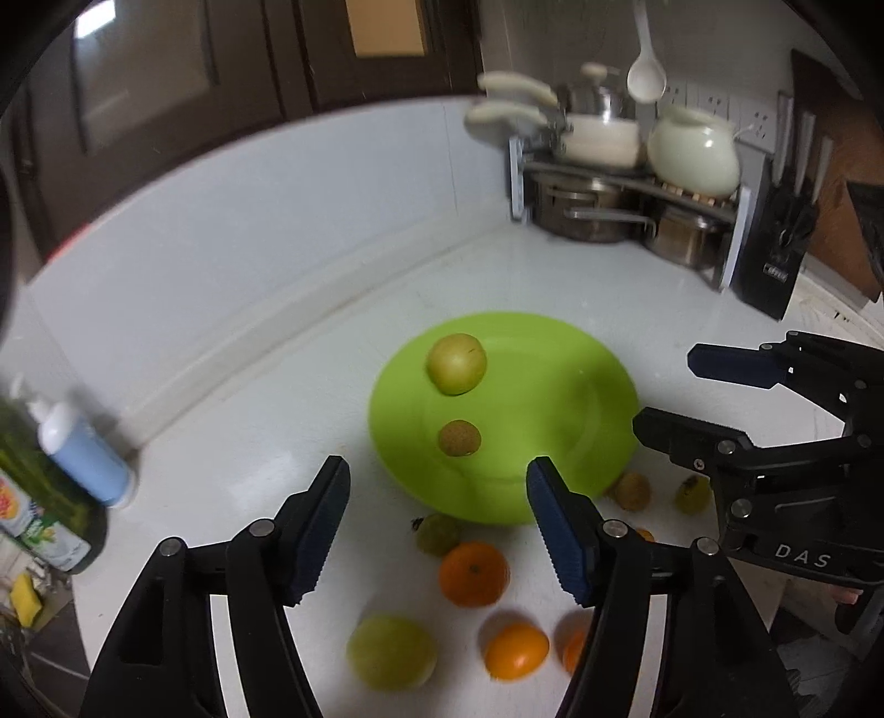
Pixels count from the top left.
Suppose a tracker confused the two and placed the small brown round fruit at (458,437) at the speckled tan fruit at (630,492)'s location. In the image, is its error toward the right or left?
[A] right
[B] left
Answer:
[A]
Is the horizontal gap from the speckled tan fruit at (630,492) to the left edge bigger than half the image width?
[A] yes
[B] no
Answer:
[A]
